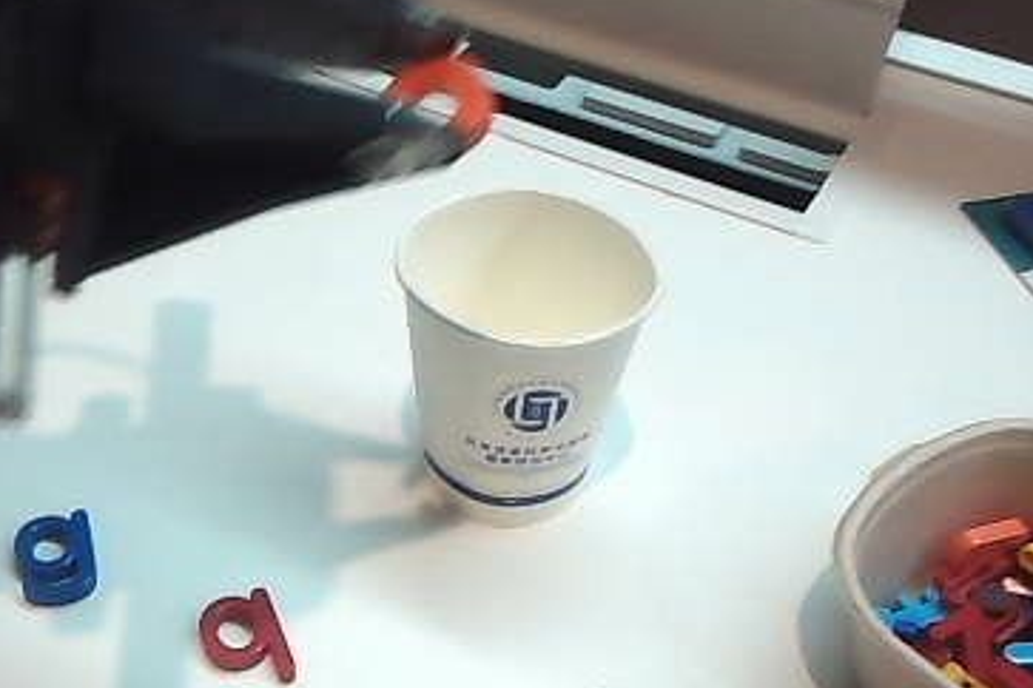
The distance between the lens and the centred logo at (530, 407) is 0.365 m.
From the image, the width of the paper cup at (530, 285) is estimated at 0.063 m.
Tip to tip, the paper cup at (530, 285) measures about 0.098 m.
